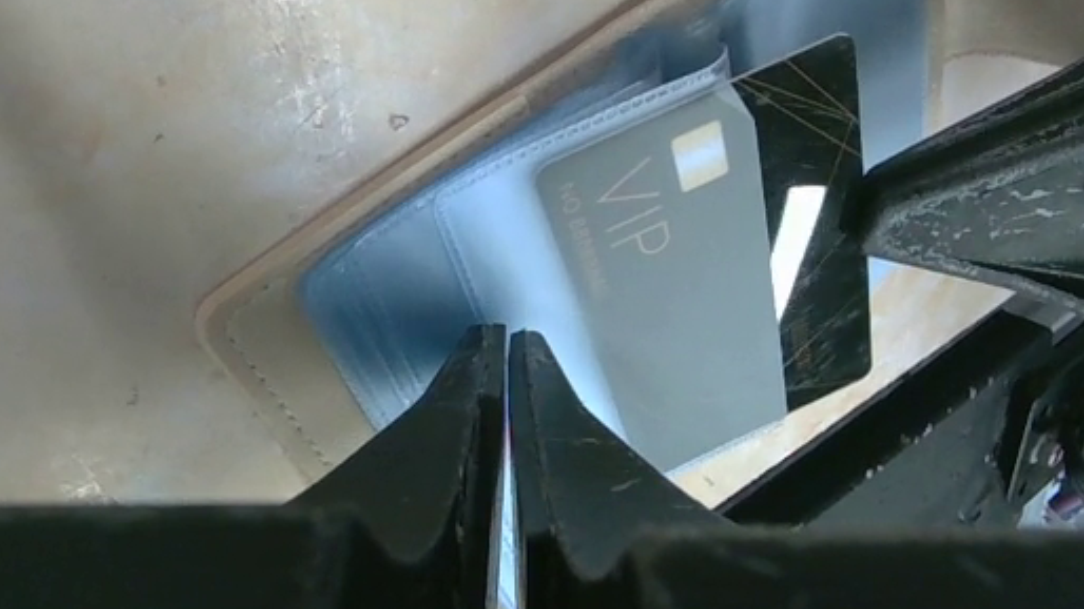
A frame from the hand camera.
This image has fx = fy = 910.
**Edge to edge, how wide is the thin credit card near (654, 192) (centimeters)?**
Approximately 3.5 centimetres

